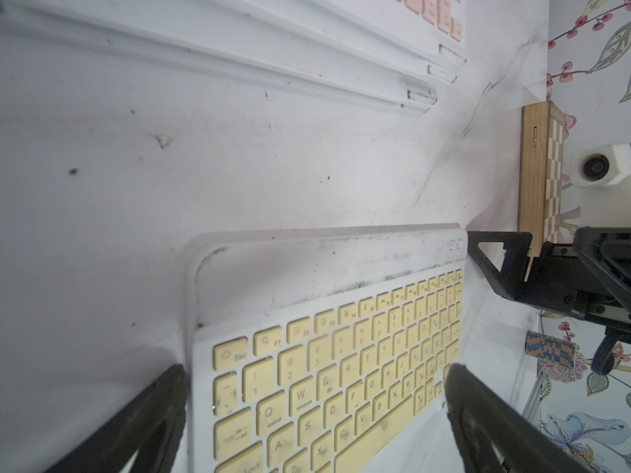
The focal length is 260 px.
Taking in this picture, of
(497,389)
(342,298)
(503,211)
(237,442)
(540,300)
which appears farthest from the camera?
(497,389)

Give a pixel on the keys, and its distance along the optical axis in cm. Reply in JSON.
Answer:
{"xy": [331, 368], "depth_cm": 13.8}

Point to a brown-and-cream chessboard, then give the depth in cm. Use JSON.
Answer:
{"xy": [536, 175], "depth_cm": 35.8}

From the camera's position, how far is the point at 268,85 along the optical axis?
109 mm

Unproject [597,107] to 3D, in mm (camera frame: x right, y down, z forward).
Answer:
(501, -214, 460)

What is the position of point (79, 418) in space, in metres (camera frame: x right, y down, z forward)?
(-0.070, 0.051, 0.081)

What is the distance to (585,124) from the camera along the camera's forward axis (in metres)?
0.475

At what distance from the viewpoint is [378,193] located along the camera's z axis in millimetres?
163

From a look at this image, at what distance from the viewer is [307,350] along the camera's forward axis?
127 millimetres

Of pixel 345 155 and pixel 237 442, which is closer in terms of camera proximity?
pixel 237 442

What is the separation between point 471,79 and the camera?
245mm

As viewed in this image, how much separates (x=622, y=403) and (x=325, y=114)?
77.4 centimetres

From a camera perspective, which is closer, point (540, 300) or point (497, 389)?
point (540, 300)

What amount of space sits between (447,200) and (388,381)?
5.72 inches

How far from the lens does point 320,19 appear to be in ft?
0.320

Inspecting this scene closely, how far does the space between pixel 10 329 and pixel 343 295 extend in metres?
0.117

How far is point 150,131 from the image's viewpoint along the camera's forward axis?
0.085 metres

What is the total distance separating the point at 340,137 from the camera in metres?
0.138

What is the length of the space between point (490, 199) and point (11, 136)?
359 mm
